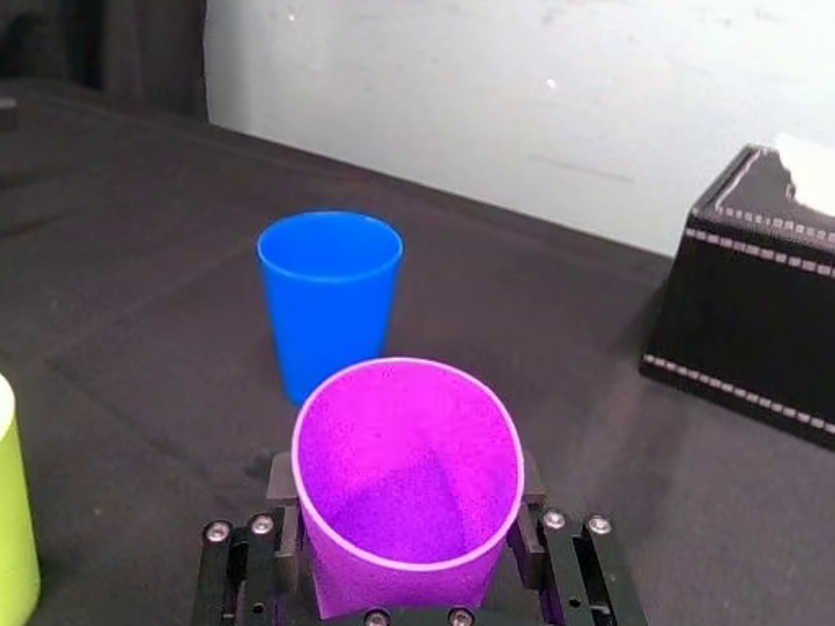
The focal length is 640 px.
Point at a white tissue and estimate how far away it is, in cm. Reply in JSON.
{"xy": [834, 179], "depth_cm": 29.5}
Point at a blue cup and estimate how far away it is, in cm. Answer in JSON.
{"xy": [331, 262], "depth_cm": 31.8}
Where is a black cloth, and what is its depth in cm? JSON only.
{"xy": [74, 254], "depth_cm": 43.4}
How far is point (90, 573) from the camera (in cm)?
22.8
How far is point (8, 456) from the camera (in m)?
0.183
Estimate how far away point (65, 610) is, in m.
0.215
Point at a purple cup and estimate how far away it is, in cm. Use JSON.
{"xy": [407, 457], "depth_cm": 18.7}
